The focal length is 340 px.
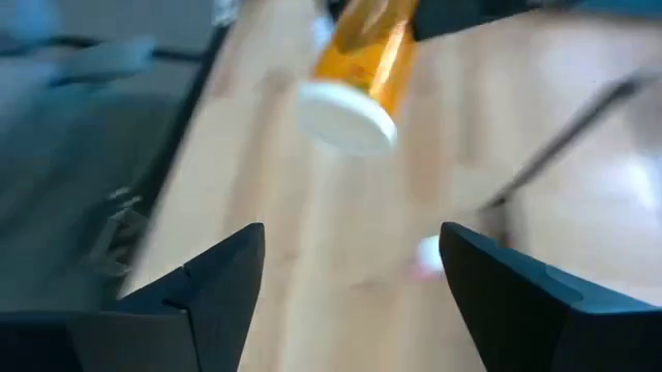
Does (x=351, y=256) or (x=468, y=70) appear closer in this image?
(x=351, y=256)

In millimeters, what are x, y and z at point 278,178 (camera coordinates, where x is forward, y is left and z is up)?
(331, 49, 9)

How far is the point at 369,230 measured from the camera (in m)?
0.31

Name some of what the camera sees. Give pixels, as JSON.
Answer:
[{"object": "orange bottle", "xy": [362, 71]}]

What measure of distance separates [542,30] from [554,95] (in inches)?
4.25

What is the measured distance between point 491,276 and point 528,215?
22.4 cm

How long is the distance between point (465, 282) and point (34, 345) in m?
0.09

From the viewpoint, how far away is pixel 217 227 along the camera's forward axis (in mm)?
307

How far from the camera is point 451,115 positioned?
369 mm

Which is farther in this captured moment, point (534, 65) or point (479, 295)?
point (534, 65)

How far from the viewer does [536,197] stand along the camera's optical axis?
0.28m

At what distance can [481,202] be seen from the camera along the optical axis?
1.063 ft

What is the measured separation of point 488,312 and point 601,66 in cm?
46.8

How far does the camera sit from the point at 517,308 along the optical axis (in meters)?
0.07

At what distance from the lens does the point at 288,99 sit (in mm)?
373

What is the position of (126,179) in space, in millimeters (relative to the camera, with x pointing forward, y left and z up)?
(332, 200, 8)

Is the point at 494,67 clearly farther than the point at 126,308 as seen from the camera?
Yes

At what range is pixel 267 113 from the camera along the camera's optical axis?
36.4cm
